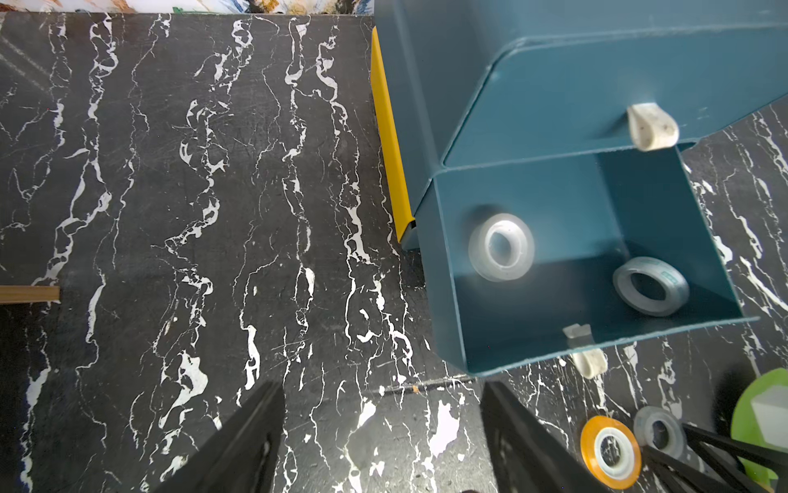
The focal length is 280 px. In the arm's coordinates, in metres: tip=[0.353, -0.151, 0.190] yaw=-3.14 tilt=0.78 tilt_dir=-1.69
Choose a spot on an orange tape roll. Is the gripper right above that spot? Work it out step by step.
Orange tape roll: at (619, 475)
Going straight down, the gripper lands at: (363, 356)
Offset right in the picture: about 0.239 m
Offset up in the picture: about -0.098 m
Picture right, in the arm's axes = (cos(yaw), sin(yaw)) = (cos(-3.14), sin(-3.14)) = (-1.000, -0.002)
Picture up, in the arm's axes = (-sin(yaw), cos(yaw)) = (0.002, -1.000)
Move = offset right * picture right + offset up * picture up = 0.239 * (-1.000, -0.002) + (-0.098) * (0.002, -1.000) = (-0.239, 0.098) m
New position = tip + move = (0.353, -0.151) + (-0.239, 0.098) = (0.114, -0.053) m
Distance to move = sqrt((-0.239)^2 + 0.098^2) = 0.258 m
Lined up (within 0.02 m)? 0.258 >= 0.02, so no
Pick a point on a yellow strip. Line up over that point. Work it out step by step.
Yellow strip: at (392, 160)
Going straight down, the gripper lands at: (363, 356)
Offset right in the picture: about 0.021 m
Offset up in the picture: about 0.166 m
Picture right, in the arm's axes = (cos(yaw), sin(yaw)) = (cos(-3.14), sin(-3.14)) = (-1.000, -0.002)
Picture up, in the arm's axes = (-sin(yaw), cos(yaw)) = (0.002, -1.000)
Move = offset right * picture right + offset up * picture up = 0.021 * (-1.000, -0.002) + 0.166 * (0.002, -1.000) = (-0.021, -0.166) m
New position = tip + move = (0.353, -0.151) + (-0.021, -0.166) = (0.332, -0.317) m
Distance to move = sqrt((-0.021)^2 + (-0.166)^2) = 0.167 m
Lined up to begin with (within 0.02 m)? 0.167 >= 0.02, so no
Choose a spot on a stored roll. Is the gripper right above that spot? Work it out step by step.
Stored roll: at (647, 266)
Going straight down, the gripper lands at: (363, 356)
Offset right in the picture: about 0.202 m
Offset up in the picture: about 0.063 m
Picture right, in the arm's axes = (cos(yaw), sin(yaw)) = (cos(-3.14), sin(-3.14)) = (-1.000, -0.002)
Picture up, in the arm's axes = (-sin(yaw), cos(yaw)) = (0.002, -1.000)
Move = offset right * picture right + offset up * picture up = 0.202 * (-1.000, -0.002) + 0.063 * (0.002, -1.000) = (-0.202, -0.063) m
New position = tip + move = (0.353, -0.151) + (-0.202, -0.063) = (0.151, -0.214) m
Distance to move = sqrt((-0.202)^2 + (-0.063)^2) = 0.212 m
Lined up (within 0.02 m)? 0.212 >= 0.02, so no
